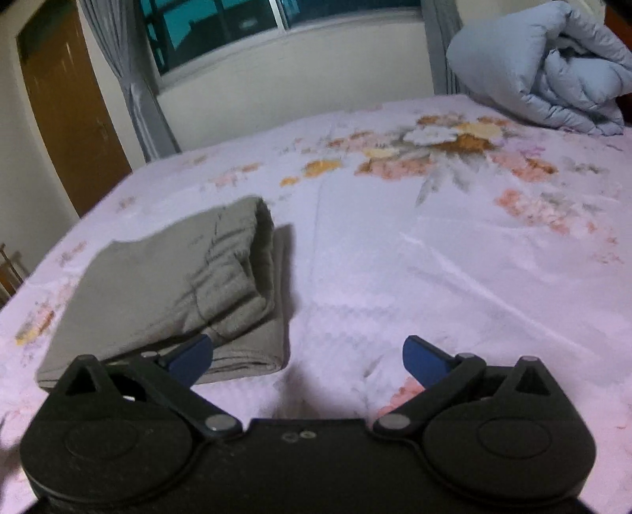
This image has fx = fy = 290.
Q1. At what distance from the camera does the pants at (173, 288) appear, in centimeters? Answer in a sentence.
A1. The distance between the lens and the pants at (173, 288) is 23.4 cm.

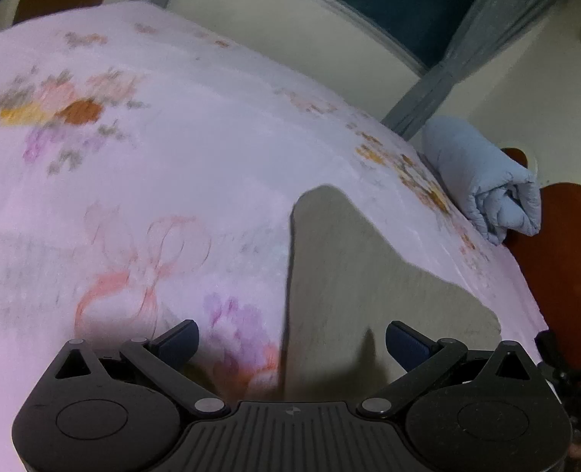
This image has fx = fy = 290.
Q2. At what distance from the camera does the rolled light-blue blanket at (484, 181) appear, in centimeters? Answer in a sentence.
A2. The distance between the lens and the rolled light-blue blanket at (484, 181) is 82.3 cm.

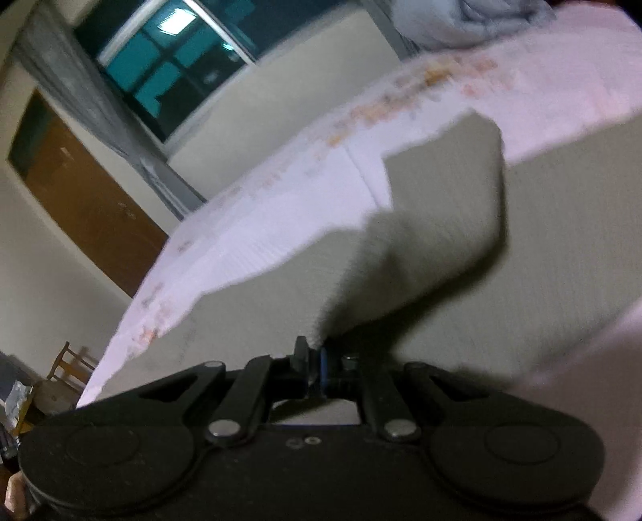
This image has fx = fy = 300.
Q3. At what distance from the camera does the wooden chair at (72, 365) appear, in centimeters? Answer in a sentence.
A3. The distance between the lens and the wooden chair at (72, 365) is 152.9 cm.

